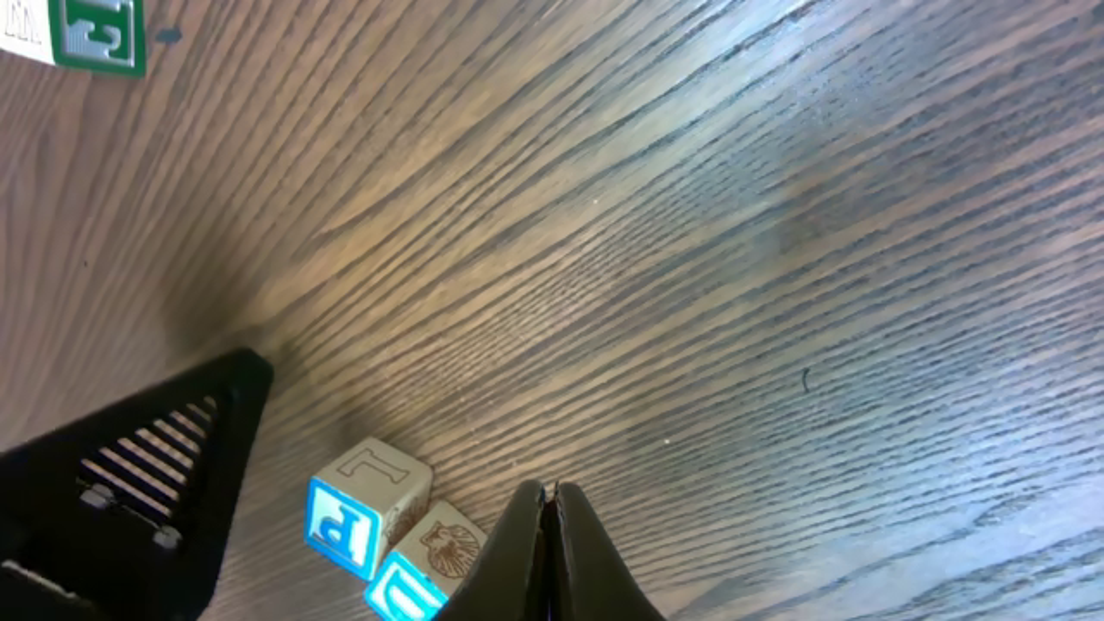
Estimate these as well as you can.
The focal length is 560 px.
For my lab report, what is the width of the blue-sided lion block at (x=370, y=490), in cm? 3.4
